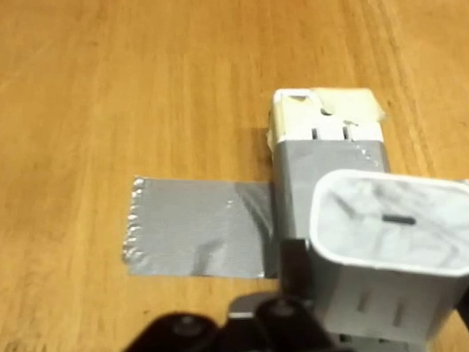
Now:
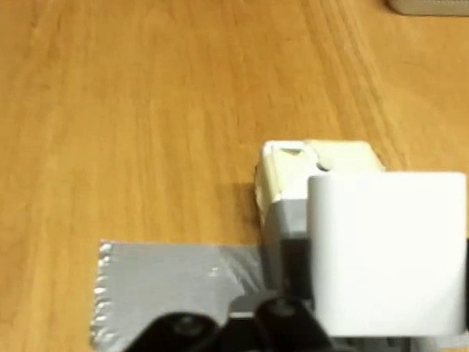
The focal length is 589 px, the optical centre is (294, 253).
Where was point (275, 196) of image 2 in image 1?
[280, 137]
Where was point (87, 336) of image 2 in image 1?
[120, 253]
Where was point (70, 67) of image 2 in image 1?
[116, 25]
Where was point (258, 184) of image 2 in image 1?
[270, 128]
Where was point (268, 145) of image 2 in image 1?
[278, 92]
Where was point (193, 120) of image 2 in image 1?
[221, 72]
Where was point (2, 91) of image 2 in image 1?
[58, 48]
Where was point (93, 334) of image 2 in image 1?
[125, 252]
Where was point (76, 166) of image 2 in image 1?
[117, 113]
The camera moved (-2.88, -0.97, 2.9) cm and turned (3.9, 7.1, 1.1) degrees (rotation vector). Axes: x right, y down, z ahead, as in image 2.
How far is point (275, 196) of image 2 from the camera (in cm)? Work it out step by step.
Match in image 1: (280, 137)
Lens distortion: small
Without the rotation = (280, 137) rotated by (-3.9, -7.1, -1.1) degrees = (205, 178)
Parallax in x = 205 - 275 = -70 px
Pixels from centre = 205 - 294 = -89 px
Depth = (focal length · move right - pixels from centre · move ahead) / parallax = (589 · (-2.88) - (-89) · 2.9) / (-70) = (-1696.32 - (-258.1)) / (-70) = -1438.22 / (-70) = 20.5 cm
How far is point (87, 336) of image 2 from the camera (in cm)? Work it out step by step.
Match in image 1: (120, 253)
Lens distortion: small
Without the rotation = (120, 253) rotated by (-3.9, -7.1, -1.1) degrees = (37, 298)
Parallax in x = 37 - 87 = -50 px
Pixels from centre = 37 - 294 = -257 px
Depth = (focal length · move right - pixels from centre · move ahead) / parallax = (589 · (-2.88) - (-257) · 2.9) / (-50) = (-1696.32 - (-745.3)) / (-50) = -951.02 / (-50) = 19.0 cm
